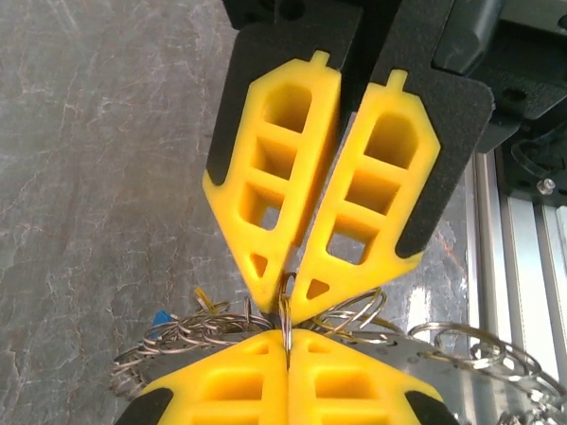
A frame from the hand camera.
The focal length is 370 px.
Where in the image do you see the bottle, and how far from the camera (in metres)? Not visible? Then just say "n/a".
n/a

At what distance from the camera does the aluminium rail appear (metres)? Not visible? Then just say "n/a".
0.293 m

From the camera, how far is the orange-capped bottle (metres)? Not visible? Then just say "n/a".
n/a

